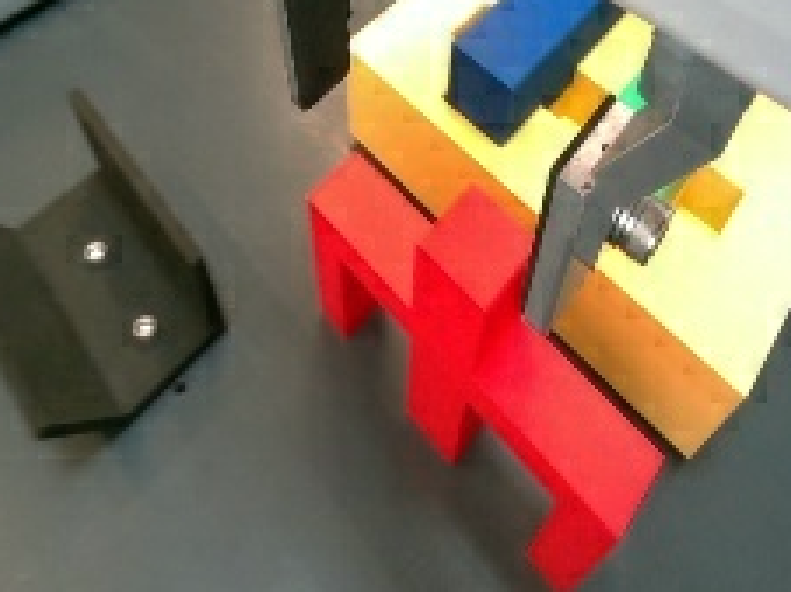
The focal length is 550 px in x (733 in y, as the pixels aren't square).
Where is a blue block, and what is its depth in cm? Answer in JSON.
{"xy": [523, 54], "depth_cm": 25.6}
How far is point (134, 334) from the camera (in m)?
0.28
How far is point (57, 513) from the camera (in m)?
0.24
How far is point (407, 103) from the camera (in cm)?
28.3
